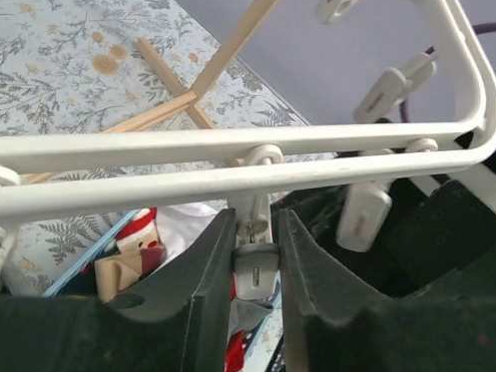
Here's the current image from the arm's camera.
<question>gap between jaw tips and the clip at pixel column 256, row 269? Answer in cm.</question>
<answer>about 2.4 centimetres</answer>
